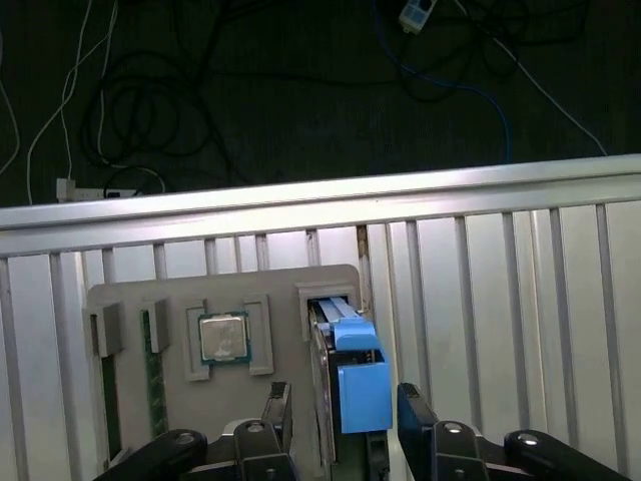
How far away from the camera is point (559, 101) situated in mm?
1175

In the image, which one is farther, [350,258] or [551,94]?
[551,94]

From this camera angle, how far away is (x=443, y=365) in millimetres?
318

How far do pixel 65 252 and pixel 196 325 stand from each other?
0.394ft

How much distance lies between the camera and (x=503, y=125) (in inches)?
45.96

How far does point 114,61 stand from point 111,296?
3.598 feet

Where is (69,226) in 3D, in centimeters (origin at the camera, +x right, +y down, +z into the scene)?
(-19.5, -1.5, 30.4)

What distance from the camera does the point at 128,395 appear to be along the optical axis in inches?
11.66

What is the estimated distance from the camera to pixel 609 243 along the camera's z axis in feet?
1.06

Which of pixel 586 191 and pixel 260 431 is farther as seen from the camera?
pixel 586 191

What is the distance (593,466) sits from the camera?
9.4 centimetres

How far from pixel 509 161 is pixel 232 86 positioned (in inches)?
33.02

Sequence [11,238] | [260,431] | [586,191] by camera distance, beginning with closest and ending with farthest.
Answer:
[260,431] → [11,238] → [586,191]

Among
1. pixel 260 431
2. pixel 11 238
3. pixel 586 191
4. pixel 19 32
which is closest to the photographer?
pixel 260 431

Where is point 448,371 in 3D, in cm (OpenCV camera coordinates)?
(10.3, 10.1, 31.8)

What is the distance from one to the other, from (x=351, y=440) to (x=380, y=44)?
120.3 cm

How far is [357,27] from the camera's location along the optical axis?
3.750 feet

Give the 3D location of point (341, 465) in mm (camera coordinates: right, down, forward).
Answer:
(8, 88, 157)

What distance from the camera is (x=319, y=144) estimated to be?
3.745ft

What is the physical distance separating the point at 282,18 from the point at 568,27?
85.1 cm

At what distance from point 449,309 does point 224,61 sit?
1067mm

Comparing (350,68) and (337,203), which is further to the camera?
(350,68)

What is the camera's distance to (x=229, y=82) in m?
1.13
